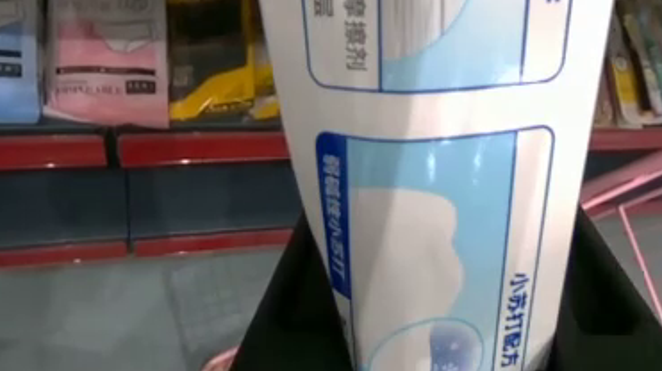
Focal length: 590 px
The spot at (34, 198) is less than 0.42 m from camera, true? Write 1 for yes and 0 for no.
0

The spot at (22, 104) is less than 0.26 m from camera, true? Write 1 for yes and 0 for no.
0

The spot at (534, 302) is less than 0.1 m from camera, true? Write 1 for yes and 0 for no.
1

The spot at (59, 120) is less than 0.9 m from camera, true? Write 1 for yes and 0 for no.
1

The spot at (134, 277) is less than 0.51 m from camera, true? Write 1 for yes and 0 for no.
0

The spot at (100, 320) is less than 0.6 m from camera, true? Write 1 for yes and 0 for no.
0

